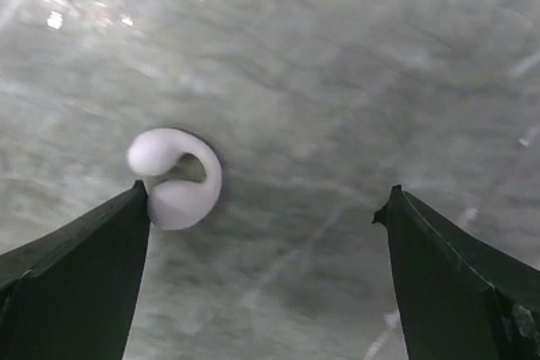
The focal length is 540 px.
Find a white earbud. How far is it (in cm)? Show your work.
Position in the image: (180, 204)
Opposite edges: (160, 129), (197, 221)
Size in pixels = sqrt((197 - 160)^2 + (221 - 129)^2) = 99 px
Physical size: about 2.8 cm
Depth = focal length * physical size / size in pixels = 540 * 2.8 / 99 = 15.3 cm
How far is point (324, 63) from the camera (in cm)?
14.0
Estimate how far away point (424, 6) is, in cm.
13.3
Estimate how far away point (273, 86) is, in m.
0.143
